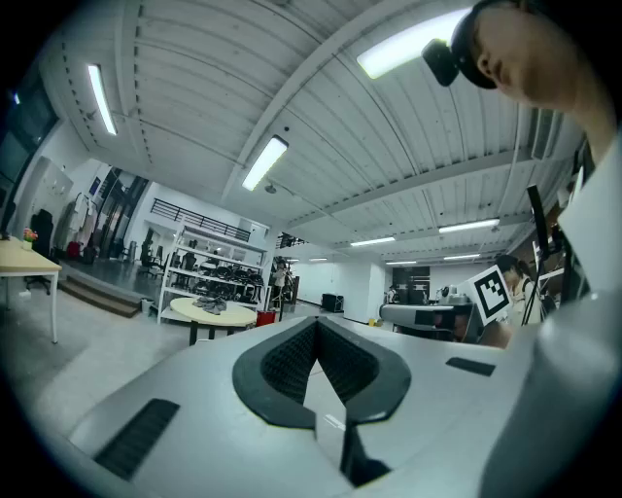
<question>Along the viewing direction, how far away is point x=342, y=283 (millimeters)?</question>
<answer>5825mm</answer>
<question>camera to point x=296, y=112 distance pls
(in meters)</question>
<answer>1.229m</answer>
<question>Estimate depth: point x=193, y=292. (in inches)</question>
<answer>85.9in</answer>
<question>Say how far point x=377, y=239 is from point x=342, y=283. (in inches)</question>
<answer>118.8in</answer>
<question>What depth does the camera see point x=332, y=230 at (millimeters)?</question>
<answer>4207mm</answer>
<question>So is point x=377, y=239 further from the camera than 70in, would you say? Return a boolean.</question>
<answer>True</answer>
